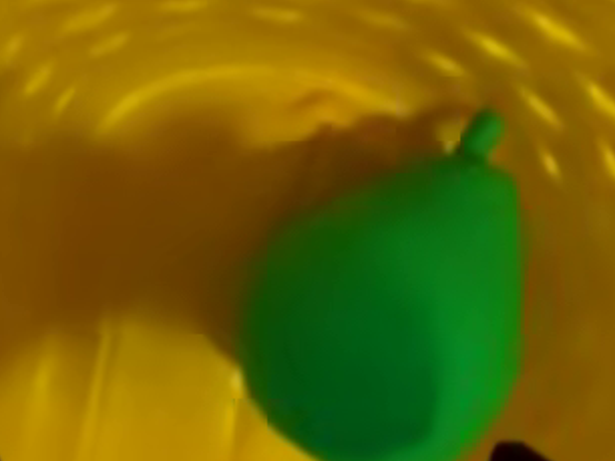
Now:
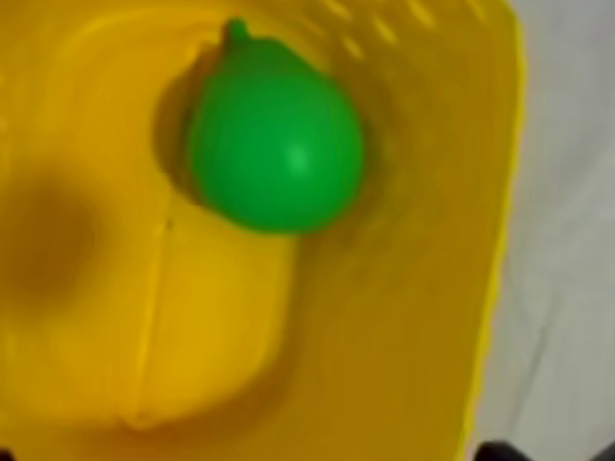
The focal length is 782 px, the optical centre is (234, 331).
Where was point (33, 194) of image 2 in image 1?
[49, 346]
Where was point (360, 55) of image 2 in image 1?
[560, 178]
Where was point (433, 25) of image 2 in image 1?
out of view
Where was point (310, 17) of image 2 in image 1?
[493, 108]
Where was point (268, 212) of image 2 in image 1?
[411, 446]
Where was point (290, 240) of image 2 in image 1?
hidden
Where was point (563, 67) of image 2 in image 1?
out of view
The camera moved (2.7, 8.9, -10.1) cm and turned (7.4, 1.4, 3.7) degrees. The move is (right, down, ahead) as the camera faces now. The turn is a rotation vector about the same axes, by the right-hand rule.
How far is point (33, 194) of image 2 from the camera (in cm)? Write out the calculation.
In image 1: (49, 346)
Lens distortion: too large to triangulate
Depth by eye ≈ 30.5 cm
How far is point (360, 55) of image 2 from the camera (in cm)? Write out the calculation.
In image 1: (560, 178)
Lens distortion: too large to triangulate
Depth by eye ≈ 29.3 cm
